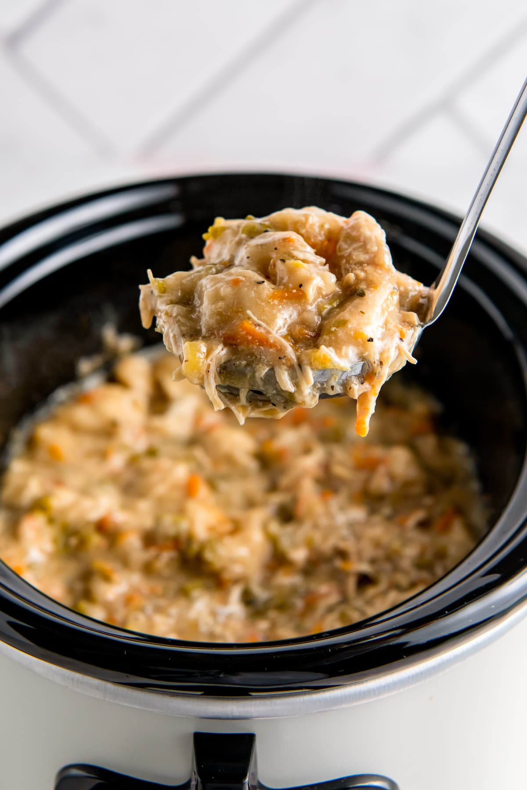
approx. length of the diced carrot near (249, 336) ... 1.7 cm
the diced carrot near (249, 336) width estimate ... 0.8 cm
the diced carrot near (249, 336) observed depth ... 46.1 cm
